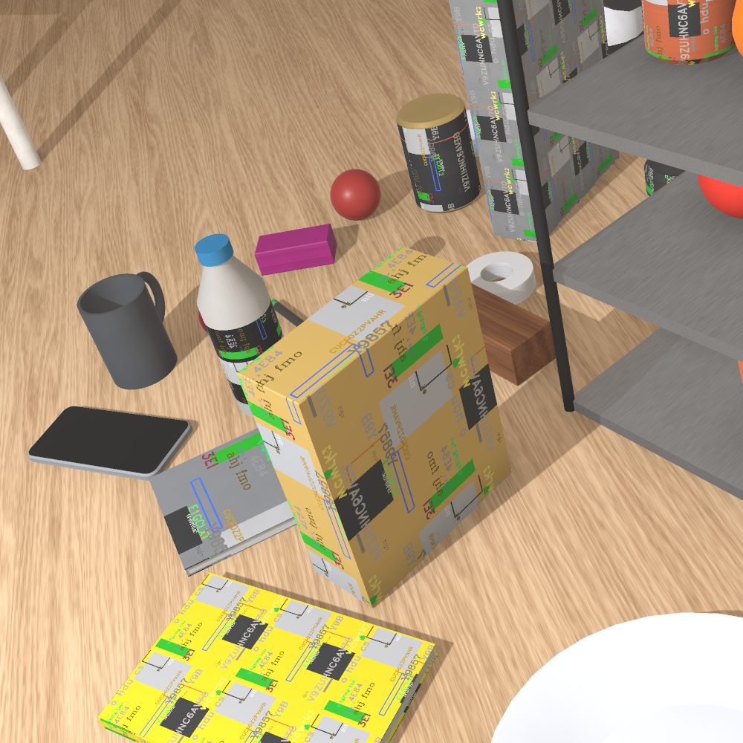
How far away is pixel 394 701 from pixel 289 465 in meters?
0.169

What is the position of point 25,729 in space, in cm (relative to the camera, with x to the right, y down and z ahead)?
(-24.6, 25.5, 76.6)

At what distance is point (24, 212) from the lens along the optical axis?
143.9 cm

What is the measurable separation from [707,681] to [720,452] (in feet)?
0.653

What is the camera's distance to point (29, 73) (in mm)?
1873

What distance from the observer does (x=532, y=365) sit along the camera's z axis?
3.048 feet

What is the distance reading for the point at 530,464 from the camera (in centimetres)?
85.4

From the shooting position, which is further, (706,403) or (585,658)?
(706,403)

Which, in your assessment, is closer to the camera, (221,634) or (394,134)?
(221,634)

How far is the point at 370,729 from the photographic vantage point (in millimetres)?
687

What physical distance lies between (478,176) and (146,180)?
1.569ft

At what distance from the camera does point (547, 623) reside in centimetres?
73.3

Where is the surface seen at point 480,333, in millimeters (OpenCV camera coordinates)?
(77, -27, 765)

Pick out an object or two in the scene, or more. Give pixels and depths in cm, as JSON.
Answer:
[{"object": "phone", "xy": [111, 442], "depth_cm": 99.0}, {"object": "bottle", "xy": [234, 310], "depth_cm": 90.7}]

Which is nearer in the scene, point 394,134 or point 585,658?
point 585,658

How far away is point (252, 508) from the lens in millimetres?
875

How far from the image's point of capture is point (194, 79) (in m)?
1.670

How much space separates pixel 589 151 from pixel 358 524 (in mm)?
567
